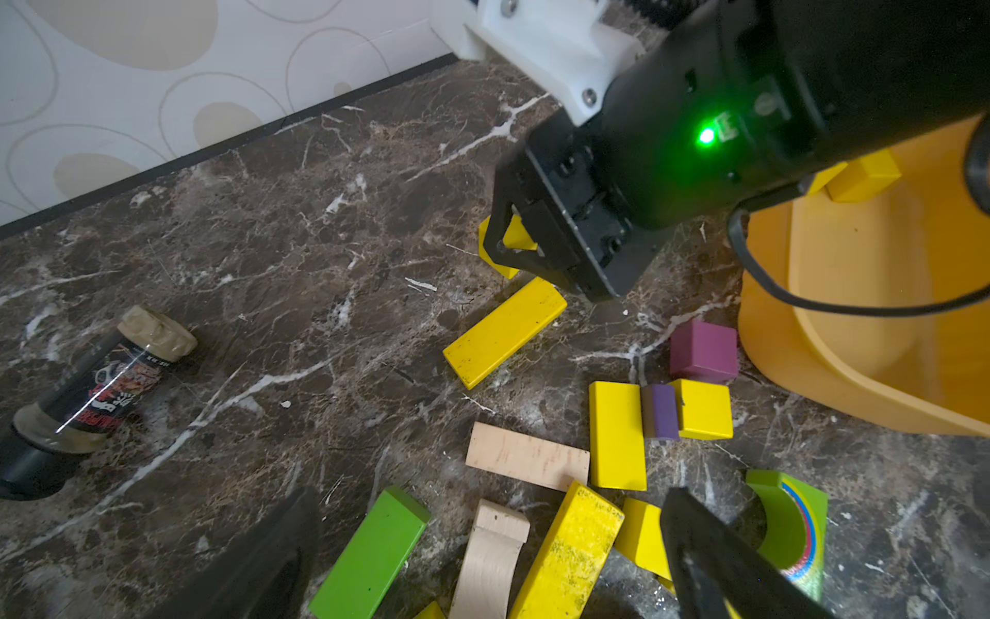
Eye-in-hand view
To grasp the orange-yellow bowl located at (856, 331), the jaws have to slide right.
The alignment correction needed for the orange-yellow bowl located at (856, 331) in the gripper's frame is 10.9 inches right and 1.7 inches down.
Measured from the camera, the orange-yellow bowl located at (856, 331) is 10.3 inches away.
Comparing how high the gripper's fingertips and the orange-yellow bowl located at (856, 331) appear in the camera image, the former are lower.
